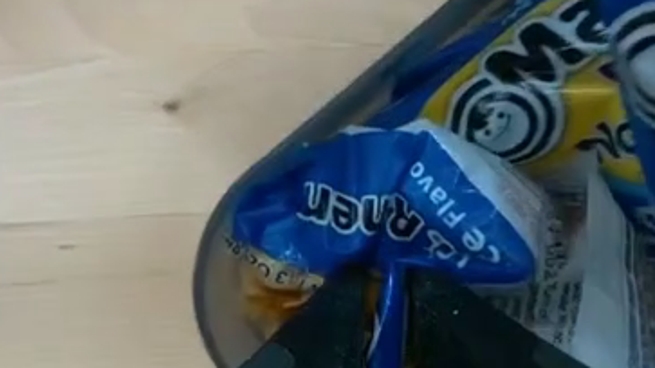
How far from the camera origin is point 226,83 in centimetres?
17.3

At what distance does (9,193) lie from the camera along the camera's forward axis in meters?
0.170

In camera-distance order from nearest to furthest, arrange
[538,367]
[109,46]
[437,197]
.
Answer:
[538,367] → [437,197] → [109,46]

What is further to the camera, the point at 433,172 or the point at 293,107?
the point at 293,107

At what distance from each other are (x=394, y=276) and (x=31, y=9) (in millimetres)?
134

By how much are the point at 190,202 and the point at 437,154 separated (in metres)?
0.095

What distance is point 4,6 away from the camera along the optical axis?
0.166m

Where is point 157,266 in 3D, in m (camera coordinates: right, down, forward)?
(-0.051, 0.024, 0.174)

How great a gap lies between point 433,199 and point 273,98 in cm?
8.6

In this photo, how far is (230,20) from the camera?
17.1 centimetres

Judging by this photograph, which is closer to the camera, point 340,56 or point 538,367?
point 538,367

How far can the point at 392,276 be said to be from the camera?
10.1 cm

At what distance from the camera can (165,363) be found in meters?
0.176

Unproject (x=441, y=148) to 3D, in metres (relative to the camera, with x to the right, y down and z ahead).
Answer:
(0.020, -0.006, 0.101)

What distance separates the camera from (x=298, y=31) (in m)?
0.173

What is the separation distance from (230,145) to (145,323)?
0.059 meters

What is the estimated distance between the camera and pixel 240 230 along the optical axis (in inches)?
4.43

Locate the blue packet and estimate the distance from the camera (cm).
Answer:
[381, 244], 10.3 cm
